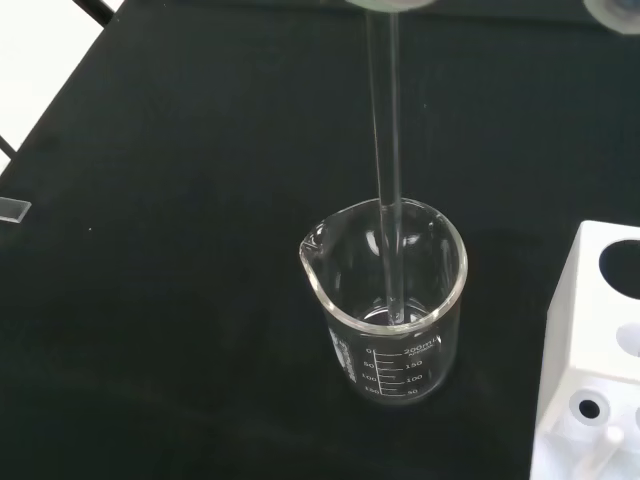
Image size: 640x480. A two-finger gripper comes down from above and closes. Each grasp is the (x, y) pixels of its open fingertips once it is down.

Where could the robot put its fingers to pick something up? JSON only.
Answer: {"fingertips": [[289, 300], [482, 284]]}

